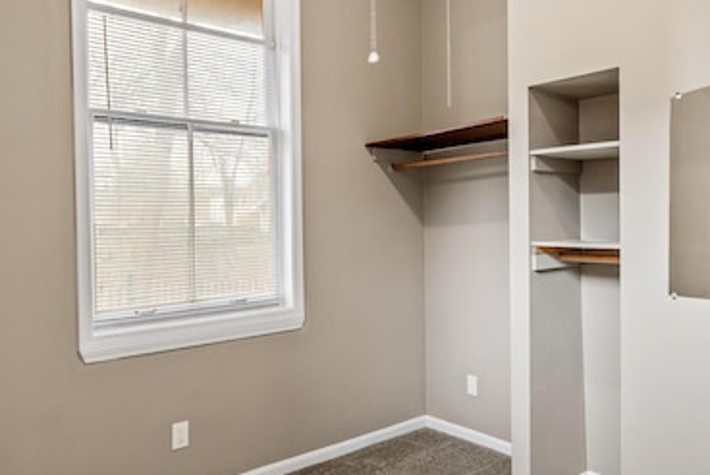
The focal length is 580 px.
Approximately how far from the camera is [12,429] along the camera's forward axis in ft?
7.92

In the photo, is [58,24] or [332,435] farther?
[332,435]

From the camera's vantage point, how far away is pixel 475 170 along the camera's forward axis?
3479 mm

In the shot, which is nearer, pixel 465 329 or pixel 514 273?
pixel 514 273

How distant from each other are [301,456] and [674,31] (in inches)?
107

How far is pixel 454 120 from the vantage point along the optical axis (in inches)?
143

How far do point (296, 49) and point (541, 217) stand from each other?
161cm

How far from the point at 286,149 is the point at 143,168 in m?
0.76

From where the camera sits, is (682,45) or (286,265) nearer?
(682,45)

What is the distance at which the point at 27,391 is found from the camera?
2451 millimetres

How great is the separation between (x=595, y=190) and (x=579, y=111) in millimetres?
407

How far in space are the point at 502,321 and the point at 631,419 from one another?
1.16 metres

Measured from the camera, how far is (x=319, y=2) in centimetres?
333

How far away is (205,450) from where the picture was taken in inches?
115

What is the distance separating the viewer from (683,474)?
2.10 m

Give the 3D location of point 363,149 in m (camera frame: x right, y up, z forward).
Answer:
(0.06, 0.53, 3.52)

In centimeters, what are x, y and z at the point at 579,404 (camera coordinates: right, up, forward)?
(114, -84, 288)

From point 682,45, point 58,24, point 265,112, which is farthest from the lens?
point 265,112

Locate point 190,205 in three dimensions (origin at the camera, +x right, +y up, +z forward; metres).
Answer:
(-0.81, 0.16, 2.95)

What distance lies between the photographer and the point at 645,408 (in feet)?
7.25

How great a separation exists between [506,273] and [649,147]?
4.28 ft

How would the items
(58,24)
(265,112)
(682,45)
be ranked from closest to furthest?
(682,45), (58,24), (265,112)

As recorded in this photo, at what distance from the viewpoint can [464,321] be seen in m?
3.59
